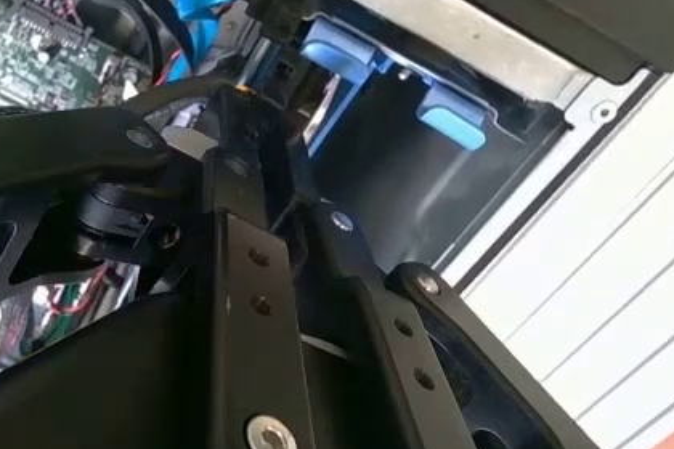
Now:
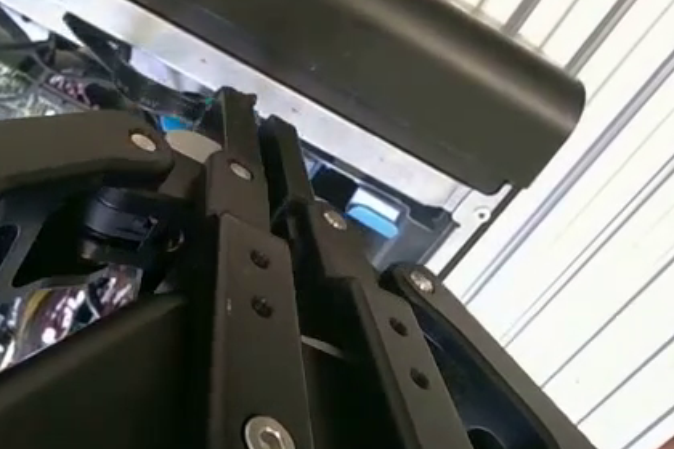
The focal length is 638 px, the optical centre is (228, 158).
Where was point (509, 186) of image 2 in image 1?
[646, 72]
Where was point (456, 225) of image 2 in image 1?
[568, 127]
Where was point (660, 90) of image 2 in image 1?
out of view
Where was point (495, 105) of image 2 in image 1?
out of view
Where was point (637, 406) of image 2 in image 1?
out of view
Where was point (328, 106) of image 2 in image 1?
out of view
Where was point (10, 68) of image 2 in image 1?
out of view
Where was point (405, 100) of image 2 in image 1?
out of view
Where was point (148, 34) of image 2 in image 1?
out of view
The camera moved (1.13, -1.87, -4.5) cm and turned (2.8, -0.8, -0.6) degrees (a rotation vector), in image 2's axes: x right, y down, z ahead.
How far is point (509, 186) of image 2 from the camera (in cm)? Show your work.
In image 1: (646, 72)
Lens distortion: small
Without the rotation = (646, 72) rotated by (-2.8, 0.8, 0.6) degrees = (657, 107)
Disparity in x = 657 - 509 = 148 px
Pixels from centre = 657 - 228 = 429 px
Depth = (focal length * move right - pixels from centre * move ahead) / disparity = (638 * 1.13 - 429 * (-4.5)) / 148 = (720.94 - (-1930.5)) / 148 = 2651.44 / 148 = 17.9 cm
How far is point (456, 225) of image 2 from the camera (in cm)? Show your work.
In image 1: (568, 127)
Lens distortion: small
Without the rotation = (568, 127) rotated by (-2.8, 0.8, 0.6) degrees = (579, 162)
Disparity in x = 579 - 456 = 123 px
Pixels from centre = 579 - 228 = 351 px
Depth = (focal length * move right - pixels from centre * move ahead) / disparity = (638 * 1.13 - 351 * (-4.5)) / 123 = (720.94 - (-1579.5)) / 123 = 2300.44 / 123 = 18.7 cm
